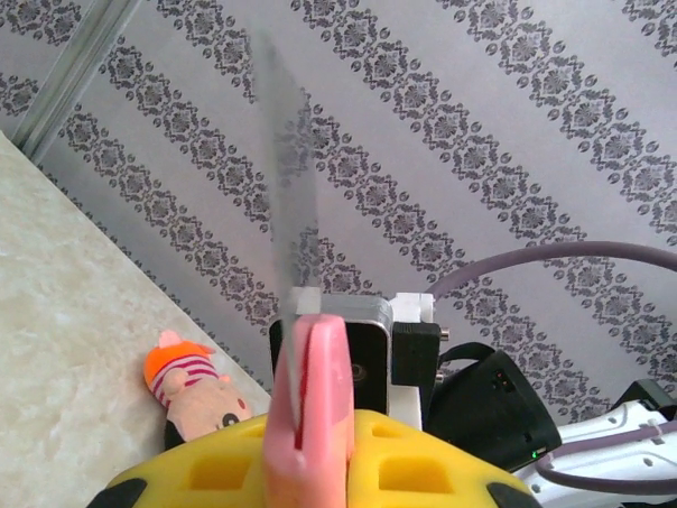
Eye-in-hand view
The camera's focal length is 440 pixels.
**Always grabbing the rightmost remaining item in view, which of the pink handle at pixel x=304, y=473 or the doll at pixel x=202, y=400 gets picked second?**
the doll

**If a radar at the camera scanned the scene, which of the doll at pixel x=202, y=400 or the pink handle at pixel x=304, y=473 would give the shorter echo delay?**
the pink handle

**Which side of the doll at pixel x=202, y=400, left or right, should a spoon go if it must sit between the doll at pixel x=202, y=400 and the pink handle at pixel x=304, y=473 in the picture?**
right

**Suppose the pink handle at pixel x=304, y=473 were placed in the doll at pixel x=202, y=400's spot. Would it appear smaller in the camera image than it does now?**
yes

